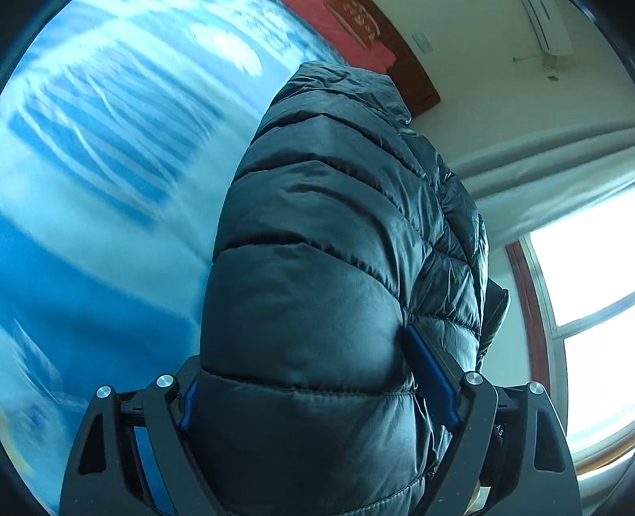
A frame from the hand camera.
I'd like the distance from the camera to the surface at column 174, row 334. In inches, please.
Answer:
Its depth is about 4.4 inches.
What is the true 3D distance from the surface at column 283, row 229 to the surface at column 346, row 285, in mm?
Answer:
Estimated: 30 millimetres.
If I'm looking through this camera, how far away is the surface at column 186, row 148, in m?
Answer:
I'd estimate 0.145 metres.
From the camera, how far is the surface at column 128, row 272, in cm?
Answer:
Somewhere near 9.8 centimetres.
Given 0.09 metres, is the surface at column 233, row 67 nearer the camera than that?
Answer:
No
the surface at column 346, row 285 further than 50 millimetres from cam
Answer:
Yes
